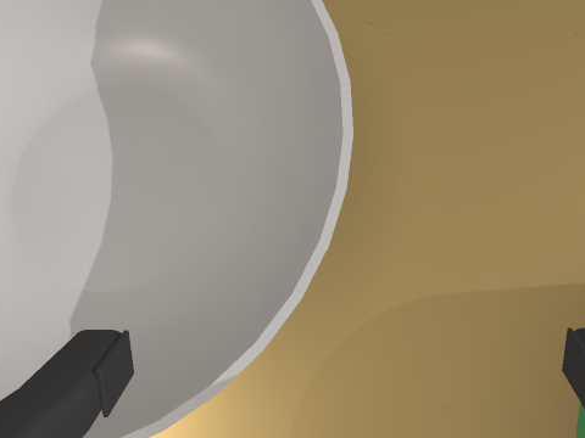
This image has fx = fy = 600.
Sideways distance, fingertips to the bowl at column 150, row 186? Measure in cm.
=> Left 7.4 cm.
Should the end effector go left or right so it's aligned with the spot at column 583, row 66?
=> Right.
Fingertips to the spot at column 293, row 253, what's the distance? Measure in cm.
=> Approximately 6.5 cm.
